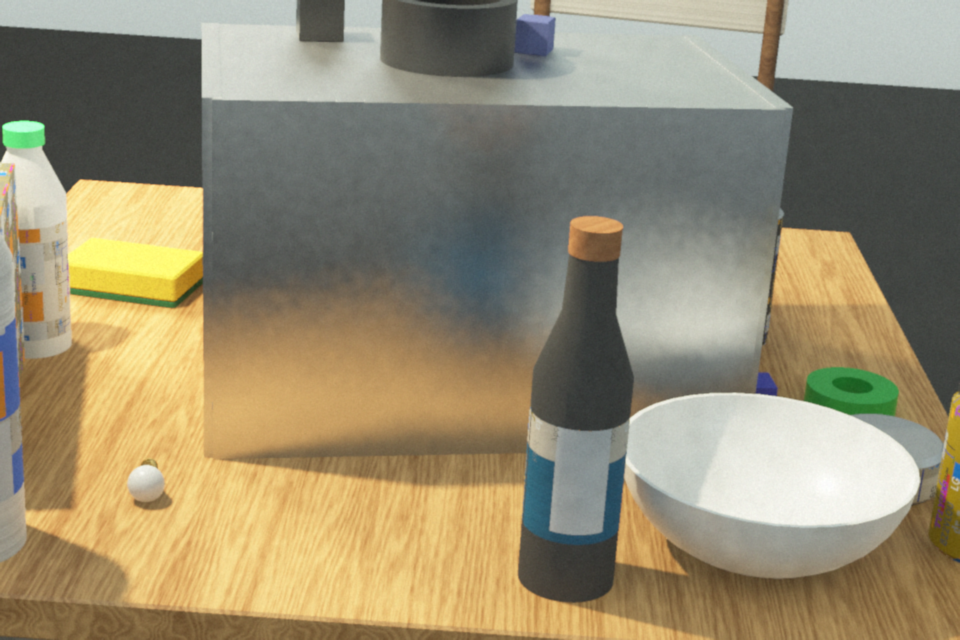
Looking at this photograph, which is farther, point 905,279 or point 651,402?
point 905,279

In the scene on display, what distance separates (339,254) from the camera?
1091mm

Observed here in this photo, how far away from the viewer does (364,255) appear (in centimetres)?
109.4

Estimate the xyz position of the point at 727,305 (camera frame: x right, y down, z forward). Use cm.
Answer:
(17.5, -1.0, 115.1)

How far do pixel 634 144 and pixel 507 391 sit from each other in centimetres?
19.6

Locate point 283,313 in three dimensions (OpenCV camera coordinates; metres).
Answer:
(-0.133, -0.004, 1.100)

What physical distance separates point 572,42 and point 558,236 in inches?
8.83

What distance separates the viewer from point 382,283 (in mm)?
1103

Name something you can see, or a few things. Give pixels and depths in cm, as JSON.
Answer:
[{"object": "cube", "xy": [535, 34], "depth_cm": 121.0}, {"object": "sponge", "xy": [134, 272], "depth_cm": 138.5}]

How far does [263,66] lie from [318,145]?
0.345 feet

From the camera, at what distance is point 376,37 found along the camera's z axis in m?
1.243

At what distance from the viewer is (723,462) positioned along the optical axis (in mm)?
1123

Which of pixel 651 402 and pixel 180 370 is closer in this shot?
pixel 651 402

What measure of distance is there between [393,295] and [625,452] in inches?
8.82

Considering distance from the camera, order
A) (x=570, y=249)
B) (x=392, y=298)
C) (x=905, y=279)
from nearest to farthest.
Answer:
(x=570, y=249) < (x=392, y=298) < (x=905, y=279)

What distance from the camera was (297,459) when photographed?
44.85 inches

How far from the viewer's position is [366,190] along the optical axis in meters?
1.077

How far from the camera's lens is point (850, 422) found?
1102 millimetres
